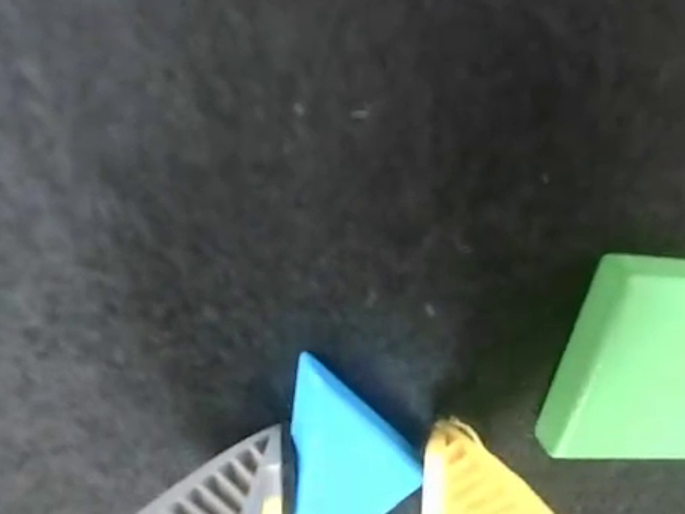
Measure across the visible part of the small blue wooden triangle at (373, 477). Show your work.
Physical size ≈ 2.1 cm
Edge pixels: (295, 469), (420, 482)
Size in pixels = √((420 − 295)² + (482 − 469)²) = 126 px
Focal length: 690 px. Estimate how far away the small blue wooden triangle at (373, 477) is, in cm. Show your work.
Distance from the camera = focal length × physical size ÷ size in pixels = 690 × 2.1 ÷ 126 = 11.5 cm
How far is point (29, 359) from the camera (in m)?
0.10
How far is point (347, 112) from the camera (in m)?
0.08
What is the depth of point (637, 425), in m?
0.12
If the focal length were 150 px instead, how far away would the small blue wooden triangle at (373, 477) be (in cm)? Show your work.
Distance from the camera = focal length × physical size ÷ size in pixels = 150 × 2.1 ÷ 126 = 2.5 cm
